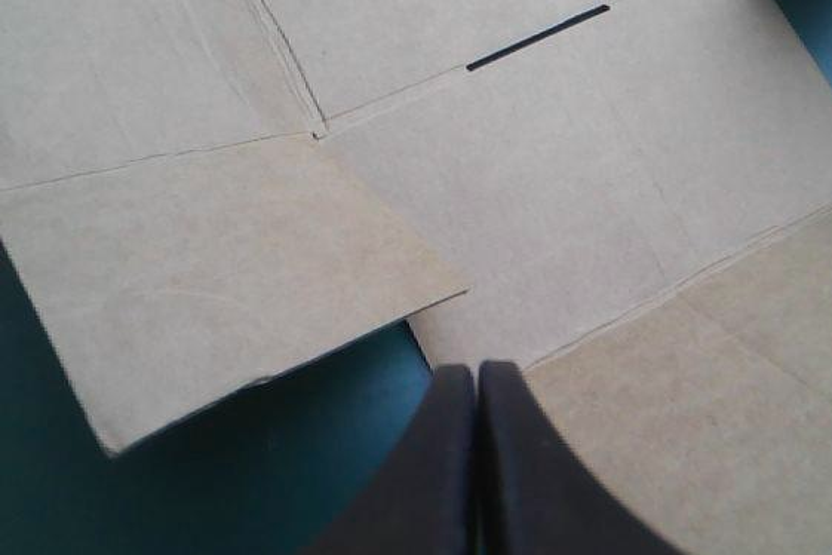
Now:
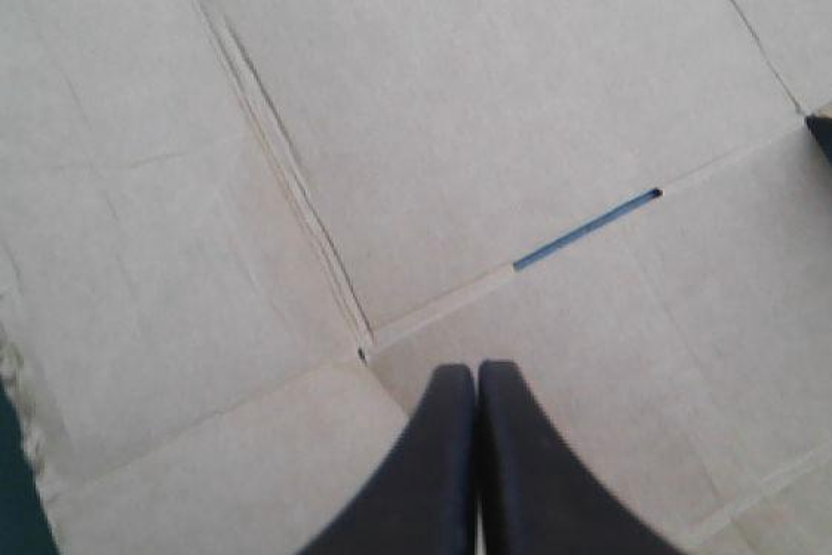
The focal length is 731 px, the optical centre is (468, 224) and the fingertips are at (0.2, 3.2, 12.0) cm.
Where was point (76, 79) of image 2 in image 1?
out of view
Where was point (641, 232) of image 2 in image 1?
[590, 41]
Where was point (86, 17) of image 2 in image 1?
out of view
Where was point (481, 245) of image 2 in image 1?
[435, 49]
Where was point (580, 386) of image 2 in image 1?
[530, 173]
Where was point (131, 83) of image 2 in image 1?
out of view
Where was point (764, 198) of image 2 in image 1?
[705, 16]
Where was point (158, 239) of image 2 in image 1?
[114, 9]
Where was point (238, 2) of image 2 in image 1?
out of view
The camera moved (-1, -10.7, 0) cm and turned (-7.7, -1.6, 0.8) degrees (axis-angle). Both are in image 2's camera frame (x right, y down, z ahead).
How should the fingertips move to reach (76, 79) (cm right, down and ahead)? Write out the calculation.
Match in image 1: out of view, so can't triangulate
Depth by eye ≈ 25.2 cm
Right of the camera ≈ -13.3 cm
Down from the camera ≈ -4.9 cm
From the fingertips = (right, down, depth) - fingertips = (-13.3, -4.9, 25.2) - (0.2, 3.2, 12.0) = (-13.5, -8.1, 13.2) cm
If I closed now, would that point be between the fingertips? no
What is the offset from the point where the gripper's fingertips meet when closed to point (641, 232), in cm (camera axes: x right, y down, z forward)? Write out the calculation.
Match in image 1: (590, 41)
Lens distortion: small
Corrected for the turn = (590, 41) rotated by (7.7, 1.6, -0.8) degrees = (614, -71)
Shift in y = -71 - 232 = -303 px
Pixels from centre = -71 - 224 = -295 px
Depth = (focal length × move down - pixels from centre × move ahead) / shift = (731 × (-10.7) - (-295) × 0) / (-303) = (-7821.7 - 0) / (-303) = -7821.7 / (-303) = 25.8 cm
Right of the camera = (x - centre x) × depth / focal length = (641 - 468) × 25.8 / 731 = 6.1 cm
Down from the camera = (y - centre y) × depth / focal length = (232 - 224) × 25.8 / 731 = 0.3 cm
From the fingertips = (right, down, depth) - fingertips = (6.1, 0.3, 25.8) - (0.2, 3.2, 12.0) = (5.9, -2.9, 13.8) cm
If I closed now, would that point be between the fingertips? no
